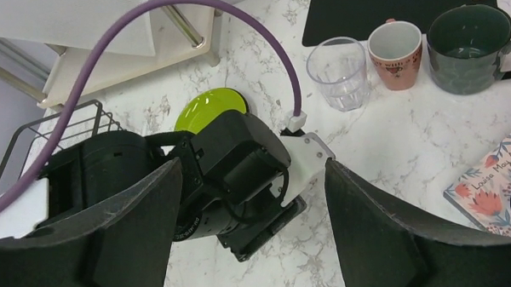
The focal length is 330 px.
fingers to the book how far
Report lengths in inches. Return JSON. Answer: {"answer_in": 13.6}
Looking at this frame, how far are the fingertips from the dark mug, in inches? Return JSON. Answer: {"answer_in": 17.0}
